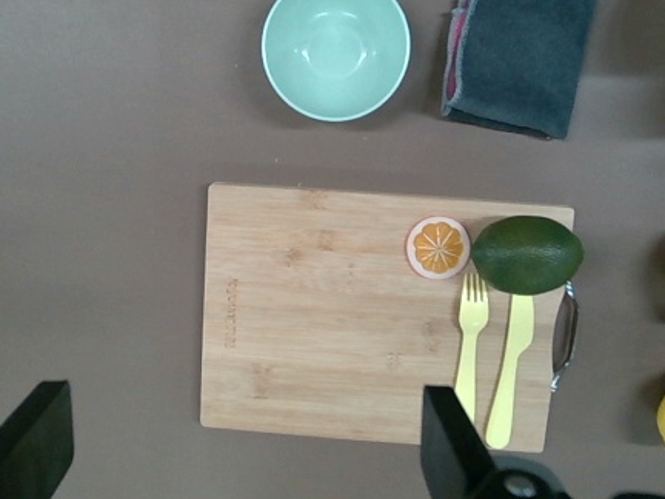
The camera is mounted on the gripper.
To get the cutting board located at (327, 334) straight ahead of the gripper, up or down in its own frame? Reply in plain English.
In the gripper's own frame, pointing straight at the cutting board located at (327, 334) requires the gripper to move down.
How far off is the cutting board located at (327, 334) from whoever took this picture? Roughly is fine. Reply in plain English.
In camera coordinates, the cutting board located at (327, 334) has a depth of 55 cm.
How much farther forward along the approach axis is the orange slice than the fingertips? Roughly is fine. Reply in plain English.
The orange slice lies ahead of the gripper tips, along the gripper axis, by 36 cm.
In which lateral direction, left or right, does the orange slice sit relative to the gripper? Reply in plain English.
To line up with the orange slice, the gripper must shift right.
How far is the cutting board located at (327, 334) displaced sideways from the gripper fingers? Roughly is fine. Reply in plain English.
The left/right displacement of the cutting board located at (327, 334) relative to the tool tip is 5 cm to the right.
